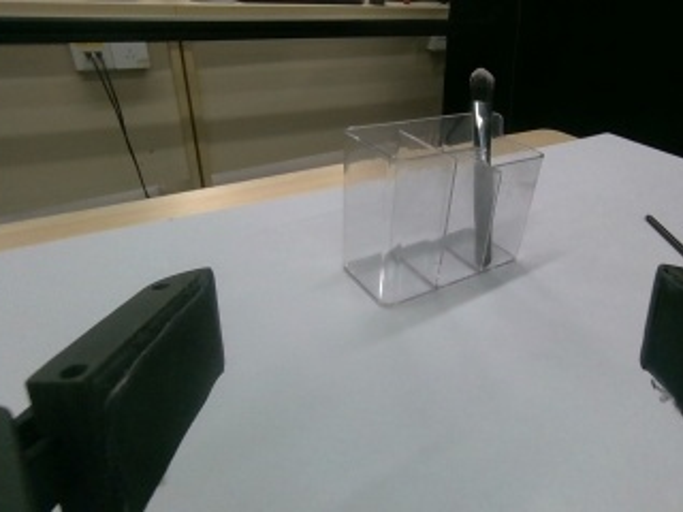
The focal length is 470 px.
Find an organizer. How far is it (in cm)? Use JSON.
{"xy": [438, 208], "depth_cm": 27.7}
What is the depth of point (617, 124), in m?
1.131
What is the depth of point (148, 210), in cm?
43.6
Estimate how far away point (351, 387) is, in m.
0.241
